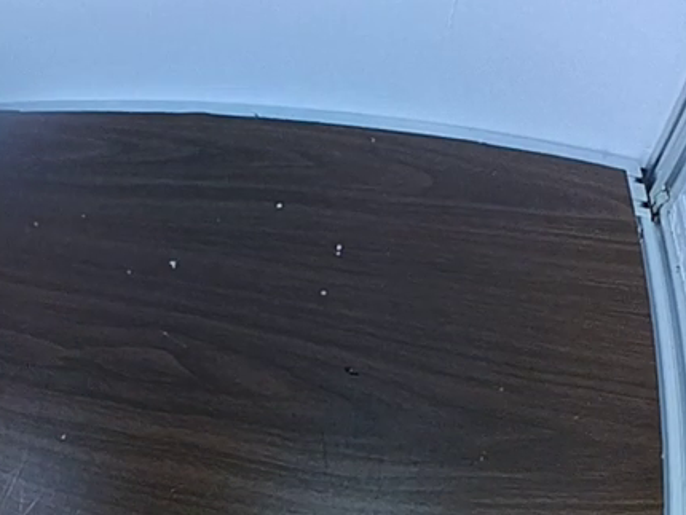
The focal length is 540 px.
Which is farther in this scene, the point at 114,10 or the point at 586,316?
the point at 114,10

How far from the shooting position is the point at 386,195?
0.393m

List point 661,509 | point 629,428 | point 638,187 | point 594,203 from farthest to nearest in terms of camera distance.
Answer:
point 638,187
point 594,203
point 629,428
point 661,509

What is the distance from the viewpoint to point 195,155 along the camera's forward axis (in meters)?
0.426

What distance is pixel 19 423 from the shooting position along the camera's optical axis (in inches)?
11.26

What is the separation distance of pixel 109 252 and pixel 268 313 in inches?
5.24

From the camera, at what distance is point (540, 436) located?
0.279 meters

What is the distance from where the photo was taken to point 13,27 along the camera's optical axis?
17.52 inches

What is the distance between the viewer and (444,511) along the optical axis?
256mm

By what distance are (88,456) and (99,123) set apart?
1.032ft

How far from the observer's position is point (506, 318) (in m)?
0.328

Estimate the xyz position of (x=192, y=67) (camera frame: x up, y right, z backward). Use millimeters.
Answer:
(174, -136, -460)

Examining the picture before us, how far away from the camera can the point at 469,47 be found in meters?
0.396

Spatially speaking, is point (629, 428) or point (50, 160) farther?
point (50, 160)

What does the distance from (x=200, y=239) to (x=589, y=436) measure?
0.283 metres

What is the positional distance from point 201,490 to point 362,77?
33.9 centimetres

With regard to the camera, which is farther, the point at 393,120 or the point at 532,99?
the point at 393,120

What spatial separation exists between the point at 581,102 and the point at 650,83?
0.202 ft

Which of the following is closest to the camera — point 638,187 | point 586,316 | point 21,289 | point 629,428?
point 629,428

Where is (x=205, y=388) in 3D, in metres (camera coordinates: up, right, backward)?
(-0.075, -0.080, -0.302)

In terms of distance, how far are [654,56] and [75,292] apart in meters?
0.466

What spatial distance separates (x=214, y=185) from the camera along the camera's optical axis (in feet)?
1.323

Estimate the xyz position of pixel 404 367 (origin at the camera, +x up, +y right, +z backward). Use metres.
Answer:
(-0.064, 0.036, -0.308)
